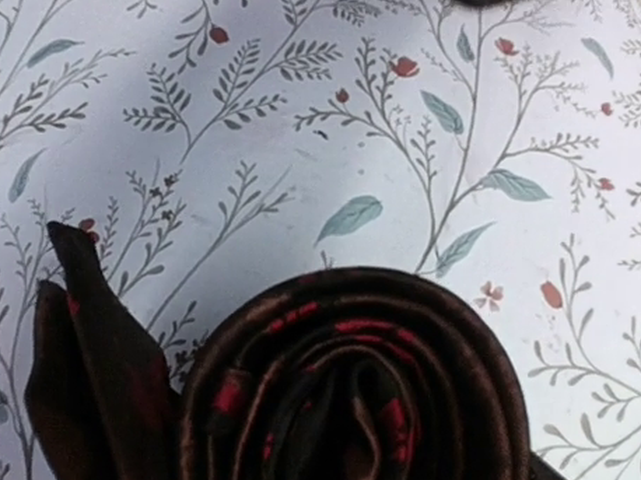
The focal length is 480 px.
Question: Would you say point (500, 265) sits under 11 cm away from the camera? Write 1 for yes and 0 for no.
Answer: 0

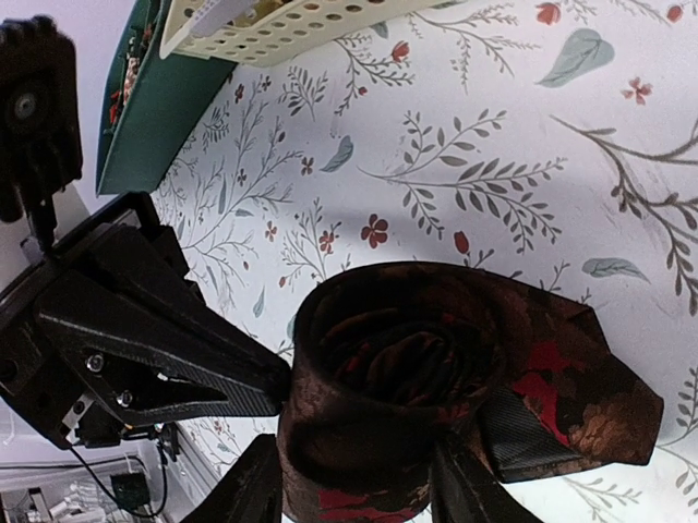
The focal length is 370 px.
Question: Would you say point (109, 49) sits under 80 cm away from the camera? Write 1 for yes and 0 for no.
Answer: 1

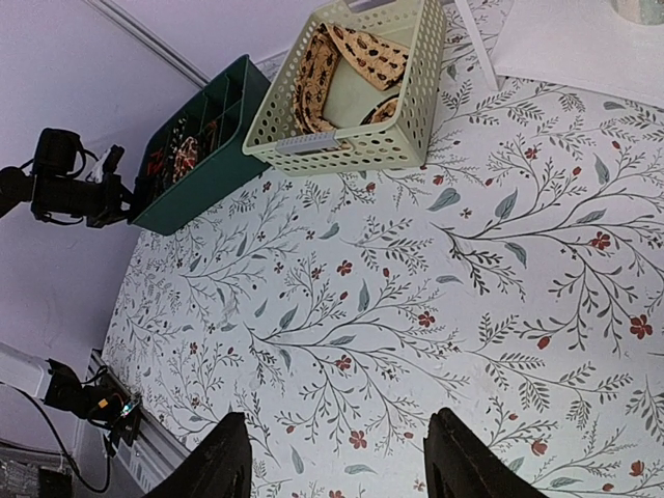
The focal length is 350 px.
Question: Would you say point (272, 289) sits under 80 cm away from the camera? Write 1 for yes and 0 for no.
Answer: 1

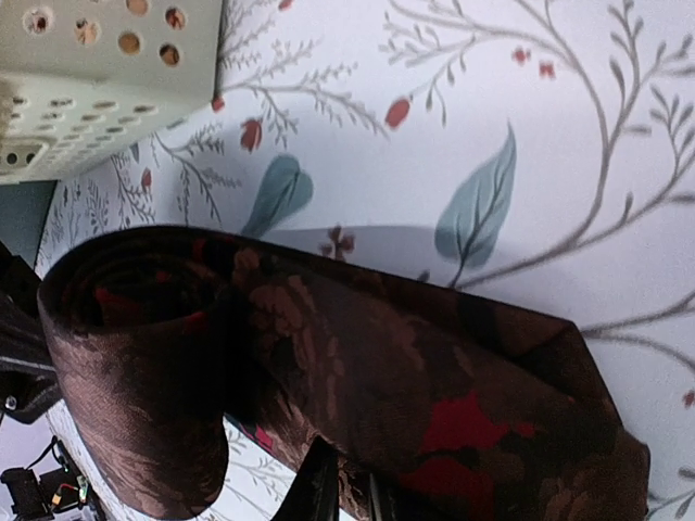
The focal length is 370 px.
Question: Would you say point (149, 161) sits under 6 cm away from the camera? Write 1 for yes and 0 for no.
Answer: 0

